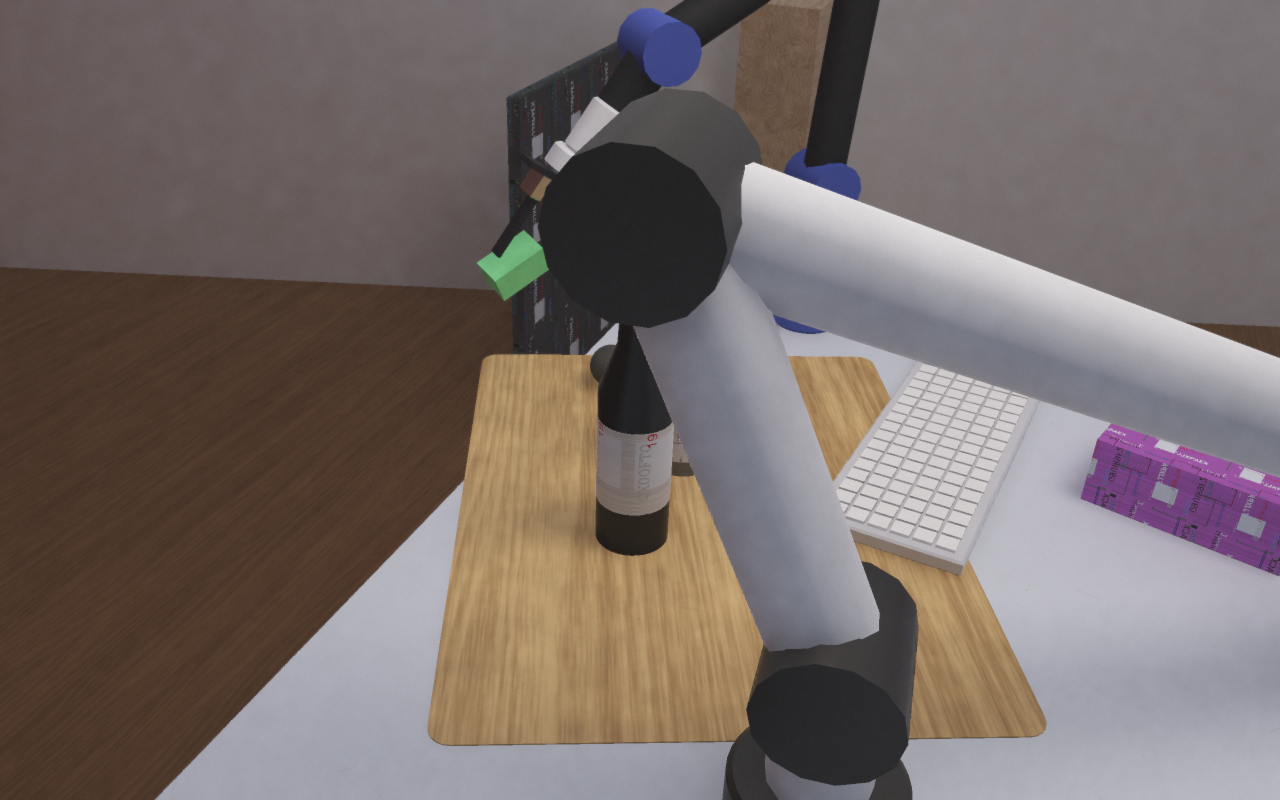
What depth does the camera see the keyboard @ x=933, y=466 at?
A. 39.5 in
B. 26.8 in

A.

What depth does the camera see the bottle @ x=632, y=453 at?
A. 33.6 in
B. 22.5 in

A.

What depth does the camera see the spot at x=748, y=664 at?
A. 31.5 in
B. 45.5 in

A.

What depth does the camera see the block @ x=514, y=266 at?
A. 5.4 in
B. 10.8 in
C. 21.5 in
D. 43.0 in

D.

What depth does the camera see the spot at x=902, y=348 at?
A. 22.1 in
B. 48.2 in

A.

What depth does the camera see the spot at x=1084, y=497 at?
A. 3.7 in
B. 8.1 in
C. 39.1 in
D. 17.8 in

C.

